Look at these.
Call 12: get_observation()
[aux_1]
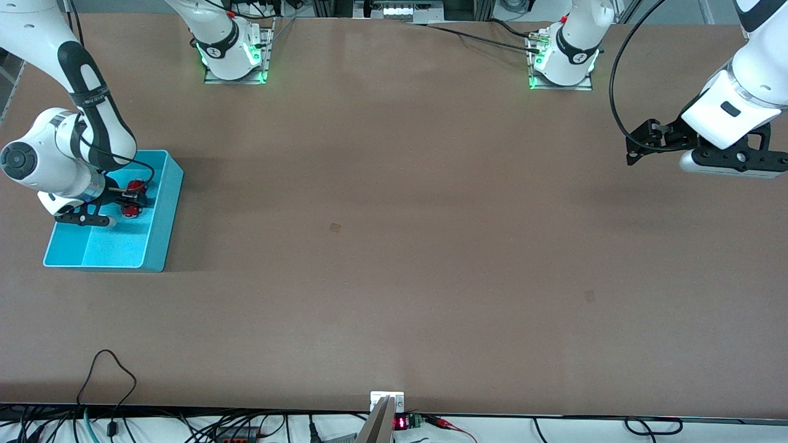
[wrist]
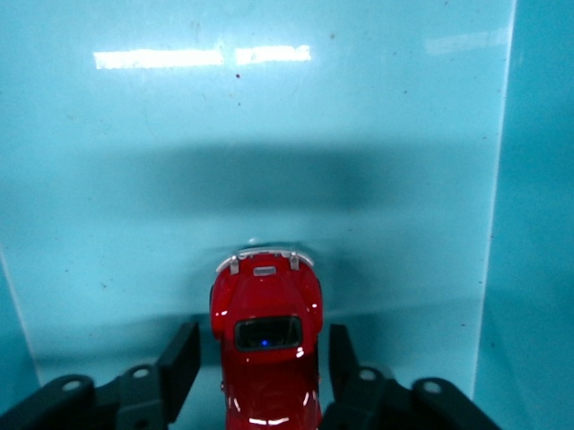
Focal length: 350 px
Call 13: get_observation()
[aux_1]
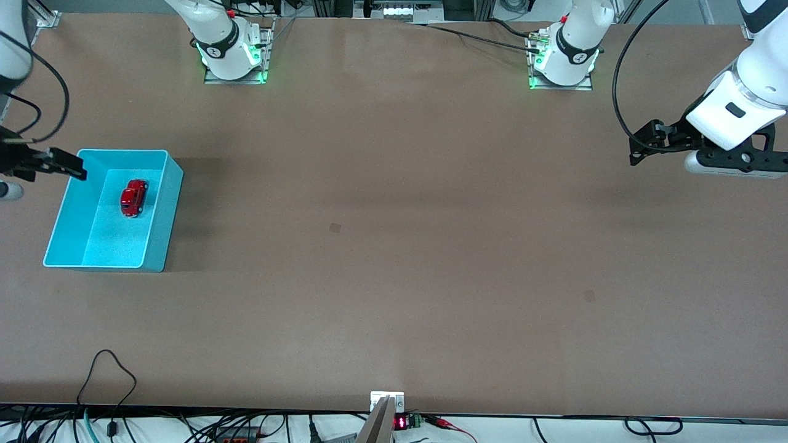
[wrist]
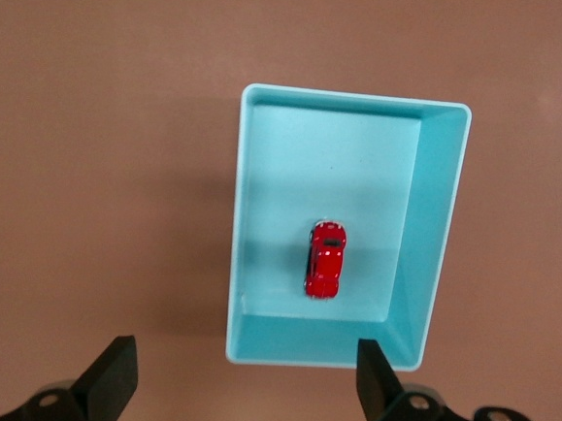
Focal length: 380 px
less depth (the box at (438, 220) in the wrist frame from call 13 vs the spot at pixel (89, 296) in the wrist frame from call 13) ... the box at (438, 220) in the wrist frame from call 13
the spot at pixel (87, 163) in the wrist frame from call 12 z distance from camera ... 13.8 centimetres
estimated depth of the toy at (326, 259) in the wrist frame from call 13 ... 46.4 centimetres
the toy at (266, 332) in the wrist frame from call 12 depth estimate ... 12.5 centimetres
